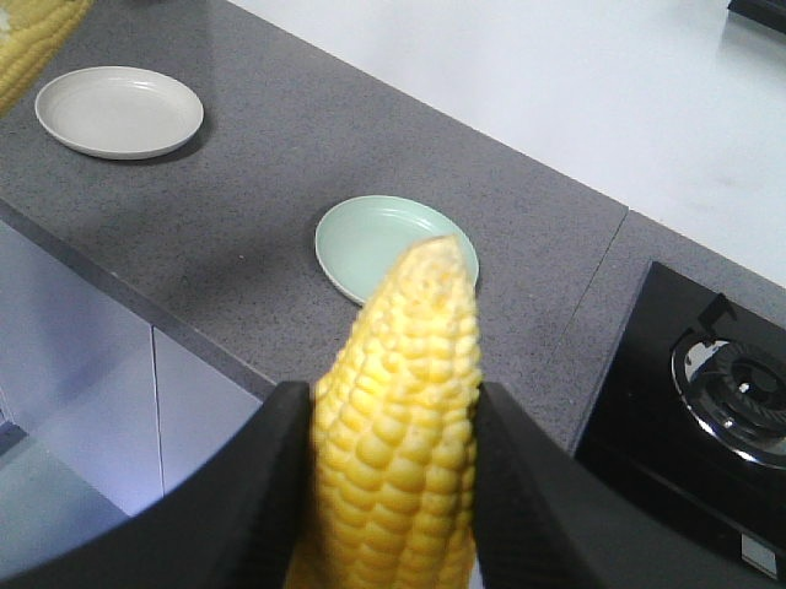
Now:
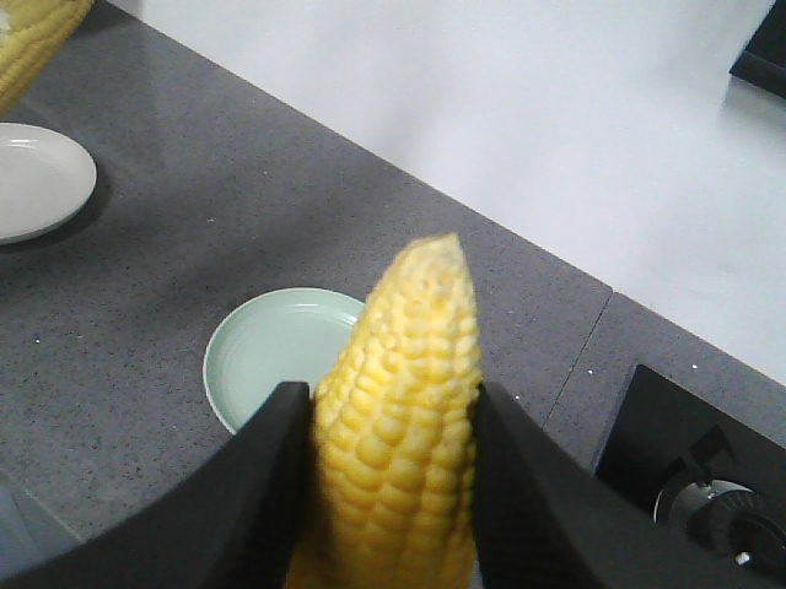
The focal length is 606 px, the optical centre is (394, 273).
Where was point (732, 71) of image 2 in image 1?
[730, 7]
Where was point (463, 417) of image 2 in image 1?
moved
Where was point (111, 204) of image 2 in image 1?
[213, 134]
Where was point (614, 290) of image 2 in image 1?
[630, 208]
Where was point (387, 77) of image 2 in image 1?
[434, 31]
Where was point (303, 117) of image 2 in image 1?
[356, 70]
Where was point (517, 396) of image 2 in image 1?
[557, 282]
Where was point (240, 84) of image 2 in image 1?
[299, 42]
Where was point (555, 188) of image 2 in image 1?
[580, 121]
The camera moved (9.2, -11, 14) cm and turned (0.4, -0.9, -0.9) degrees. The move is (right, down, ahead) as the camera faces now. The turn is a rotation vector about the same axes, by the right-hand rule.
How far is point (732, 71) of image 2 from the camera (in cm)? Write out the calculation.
In image 1: (730, 7)
Lens distortion: small
Without the rotation = (730, 7) rotated by (-0.4, 0.9, 0.9) degrees = (746, 15)
Disparity in y = 15 - 71 = -56 px
Pixels from centre = 15 - 273 = -258 px
Depth = (focal length * move down - pixels from centre * move ahead) / disparity = (606 * (-11) - (-258) * 14) / (-56) = (-6666 - (-3612)) / (-56) = -3054 / (-56) = 54.5 cm
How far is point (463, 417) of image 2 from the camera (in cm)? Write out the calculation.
In image 1: it moved, so can't triangulate
Depth ~ 10.9 cm
